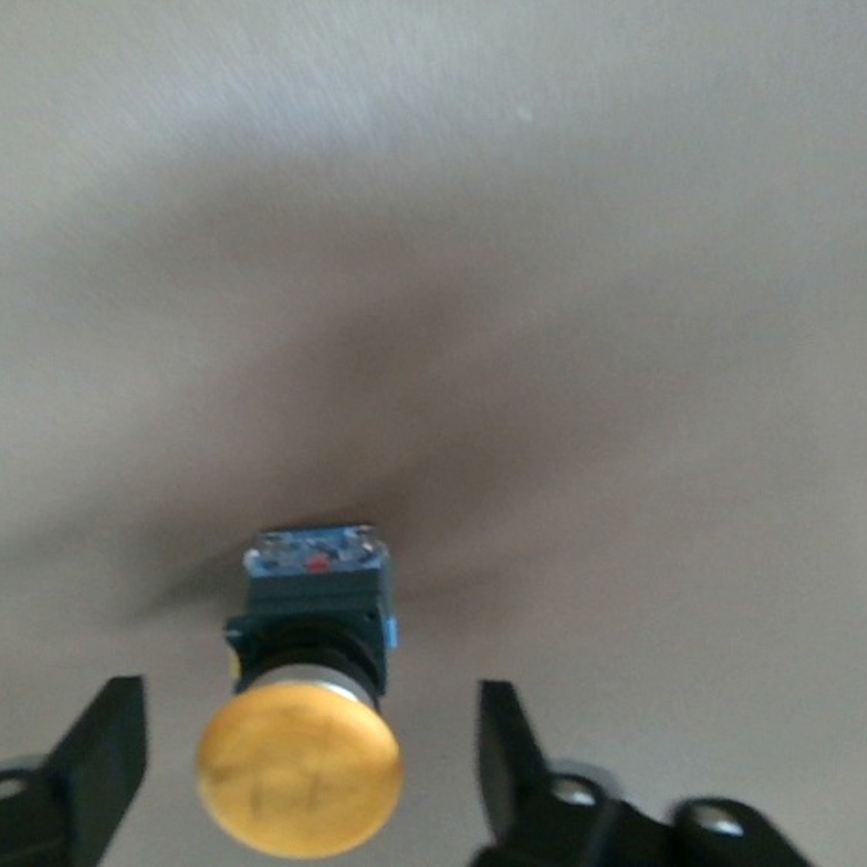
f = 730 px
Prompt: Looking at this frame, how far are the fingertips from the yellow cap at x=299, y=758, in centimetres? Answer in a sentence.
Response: The gap from the gripper tips to the yellow cap at x=299, y=758 is around 3.7 cm.

